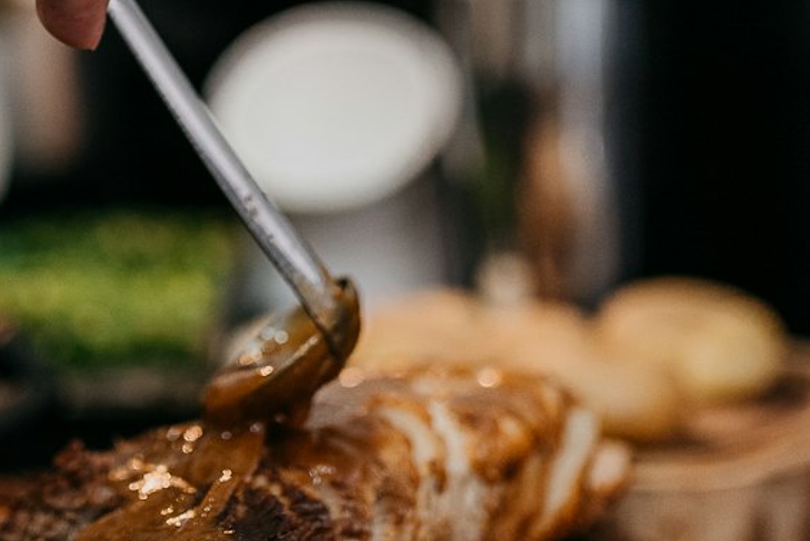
**Question:** Which is farther away in this picture, the spot at pixel (350,114) or the spot at pixel (757,490)?
**Answer:** the spot at pixel (350,114)

**Question:** Give me the depth of the bread roll seen at (698,335).
**Answer:** roughly 914 mm

**Question:** What distance separates the bread roll seen at (698,335) from the spot at pixel (350,114)?
**Answer:** roughly 316 mm

**Question:** Tell me the distance from the viewpoint to the spot at pixel (330,73).
**Answer:** roughly 1230 mm

**Question:** From the camera, how far is the spot at pixel (655,488)?
**Answer:** roughly 809 mm

